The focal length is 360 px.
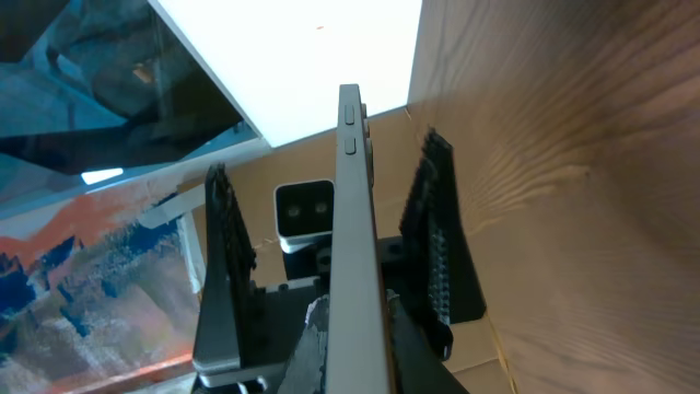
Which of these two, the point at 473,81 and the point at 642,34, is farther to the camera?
the point at 473,81

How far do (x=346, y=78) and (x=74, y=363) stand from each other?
86.3cm

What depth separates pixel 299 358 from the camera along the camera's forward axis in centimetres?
6.6

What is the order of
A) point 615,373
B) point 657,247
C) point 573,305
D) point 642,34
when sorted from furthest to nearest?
point 573,305 → point 615,373 → point 657,247 → point 642,34

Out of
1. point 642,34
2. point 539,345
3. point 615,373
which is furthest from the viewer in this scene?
point 539,345

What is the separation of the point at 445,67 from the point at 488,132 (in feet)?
0.448

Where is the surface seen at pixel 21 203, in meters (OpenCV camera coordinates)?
(-0.816, 0.019, 0.881)

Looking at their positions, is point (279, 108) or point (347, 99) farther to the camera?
point (279, 108)

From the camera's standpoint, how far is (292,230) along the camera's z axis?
0.736ft

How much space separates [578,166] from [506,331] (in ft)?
1.390

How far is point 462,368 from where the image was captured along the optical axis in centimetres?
71.3

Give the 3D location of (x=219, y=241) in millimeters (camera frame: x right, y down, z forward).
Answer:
(-55, 20, 152)

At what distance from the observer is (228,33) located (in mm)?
510

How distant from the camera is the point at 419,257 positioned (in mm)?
185

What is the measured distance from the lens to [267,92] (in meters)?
0.658

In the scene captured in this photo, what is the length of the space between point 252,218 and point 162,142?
0.269 metres

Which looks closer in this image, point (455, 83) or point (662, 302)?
point (662, 302)

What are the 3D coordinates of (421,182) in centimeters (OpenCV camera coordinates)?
(3.3, -0.6, 15.8)

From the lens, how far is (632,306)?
0.293 m

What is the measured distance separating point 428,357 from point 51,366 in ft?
3.469

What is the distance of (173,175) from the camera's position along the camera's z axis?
2.795 feet

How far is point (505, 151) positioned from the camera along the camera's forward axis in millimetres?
430

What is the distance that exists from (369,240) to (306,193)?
6.05 inches
